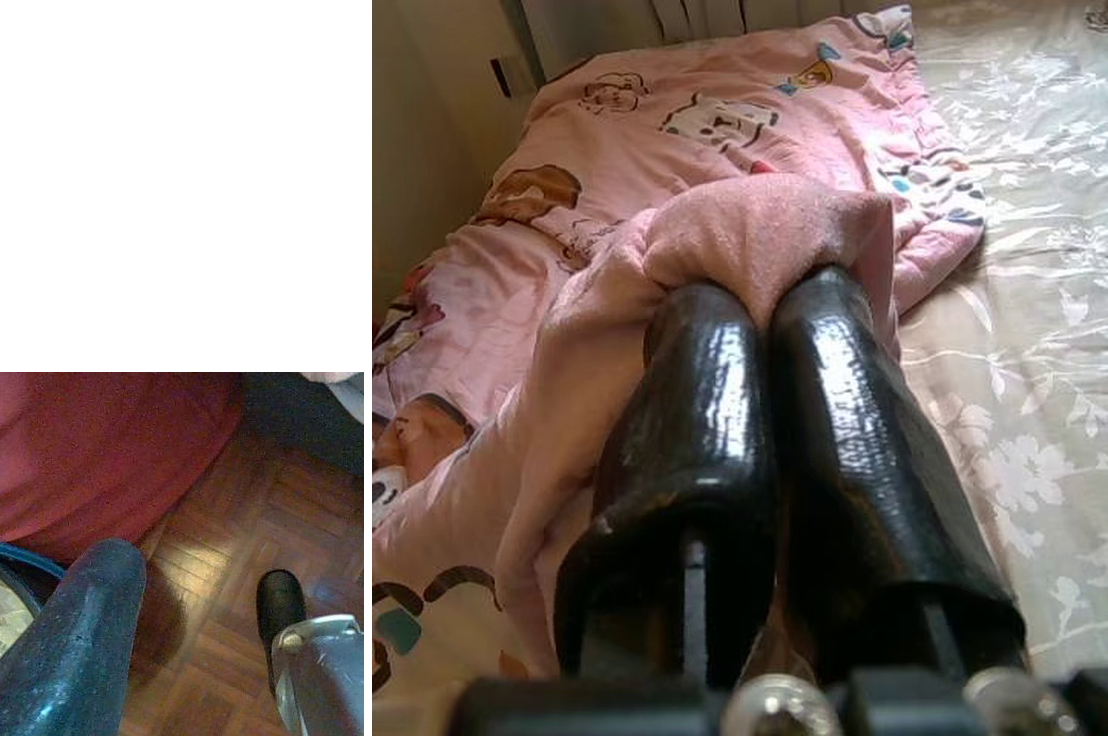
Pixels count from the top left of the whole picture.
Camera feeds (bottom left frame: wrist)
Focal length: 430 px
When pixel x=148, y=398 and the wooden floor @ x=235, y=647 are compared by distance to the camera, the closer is pixel x=148, y=398.
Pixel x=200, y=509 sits 673mm from the camera.
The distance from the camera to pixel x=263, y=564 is 652mm.
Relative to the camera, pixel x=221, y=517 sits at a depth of 667mm.
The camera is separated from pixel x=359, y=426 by 441mm.
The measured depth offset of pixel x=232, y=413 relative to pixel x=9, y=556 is 193mm.
